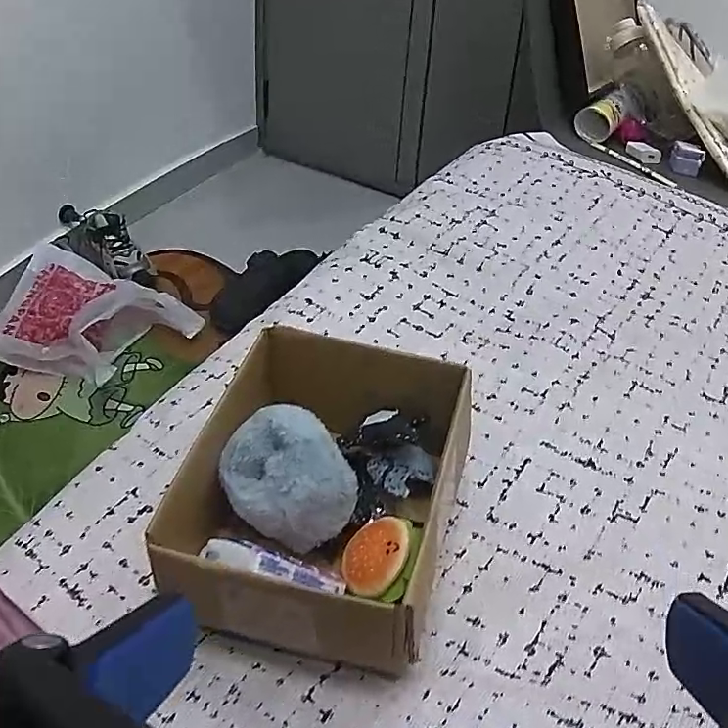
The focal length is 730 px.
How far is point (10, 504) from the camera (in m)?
0.992
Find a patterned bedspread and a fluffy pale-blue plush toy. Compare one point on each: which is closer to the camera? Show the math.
Patterned bedspread: at (704, 402), depth: about 60.9 cm
Fluffy pale-blue plush toy: at (291, 485), depth: about 42.6 cm
Compare the depths: 42.6 < 60.9
Closer: fluffy pale-blue plush toy
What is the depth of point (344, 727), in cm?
40.2
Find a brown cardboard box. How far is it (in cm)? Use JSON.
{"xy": [340, 380], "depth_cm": 52.6}
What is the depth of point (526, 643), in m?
0.448
